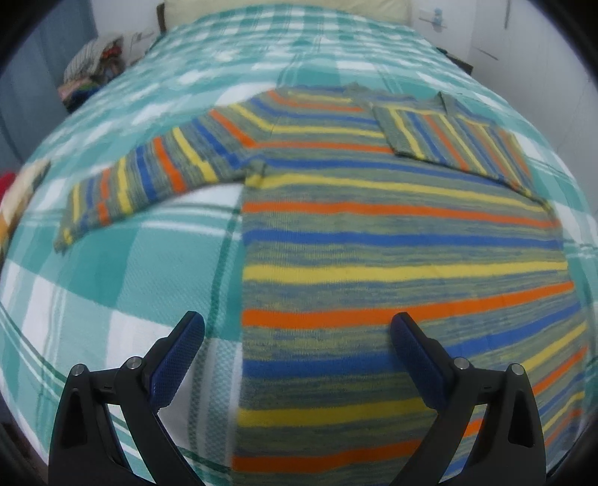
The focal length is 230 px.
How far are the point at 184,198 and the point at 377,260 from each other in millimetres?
148

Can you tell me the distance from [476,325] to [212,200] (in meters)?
0.201

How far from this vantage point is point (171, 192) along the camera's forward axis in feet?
0.551

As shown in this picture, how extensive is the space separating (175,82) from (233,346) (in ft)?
1.706

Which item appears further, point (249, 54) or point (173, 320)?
point (249, 54)

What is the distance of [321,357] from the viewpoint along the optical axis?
0.103 metres

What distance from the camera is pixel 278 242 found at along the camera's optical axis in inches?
5.46

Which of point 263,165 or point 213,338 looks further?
point 263,165

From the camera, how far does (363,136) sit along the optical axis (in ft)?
0.647

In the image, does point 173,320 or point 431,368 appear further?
point 173,320

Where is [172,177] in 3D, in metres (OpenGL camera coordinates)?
(-0.109, 0.062, -0.174)

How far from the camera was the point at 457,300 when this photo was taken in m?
0.113

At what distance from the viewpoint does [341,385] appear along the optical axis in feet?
0.311

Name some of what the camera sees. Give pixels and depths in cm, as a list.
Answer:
- small striped sweater [374,262]: 12.9 cm

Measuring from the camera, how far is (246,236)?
0.143m

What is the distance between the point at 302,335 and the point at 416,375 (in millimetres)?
58

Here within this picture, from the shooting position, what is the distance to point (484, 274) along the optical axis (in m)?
0.121

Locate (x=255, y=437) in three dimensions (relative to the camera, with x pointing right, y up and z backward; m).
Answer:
(-0.020, -0.091, -0.081)
